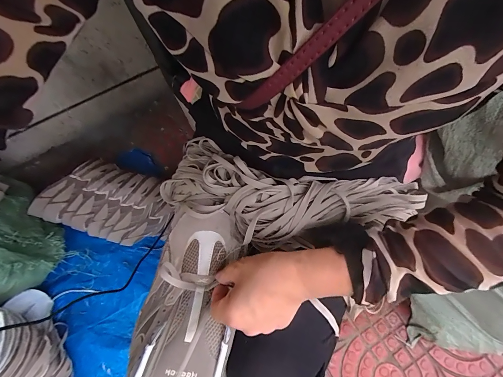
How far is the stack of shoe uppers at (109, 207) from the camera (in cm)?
79.7
